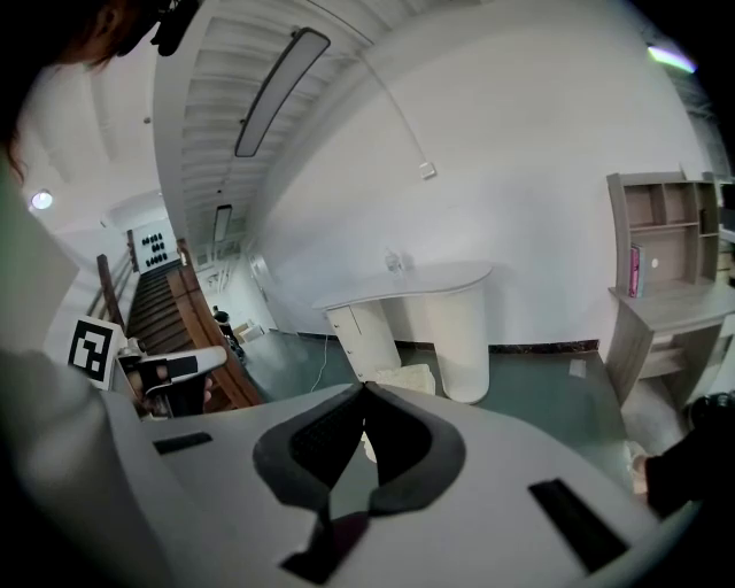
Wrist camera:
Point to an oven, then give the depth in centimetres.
not in view
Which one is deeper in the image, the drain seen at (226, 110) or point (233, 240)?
no drain visible
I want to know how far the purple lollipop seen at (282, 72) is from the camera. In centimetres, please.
not in view
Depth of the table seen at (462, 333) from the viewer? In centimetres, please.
69.3
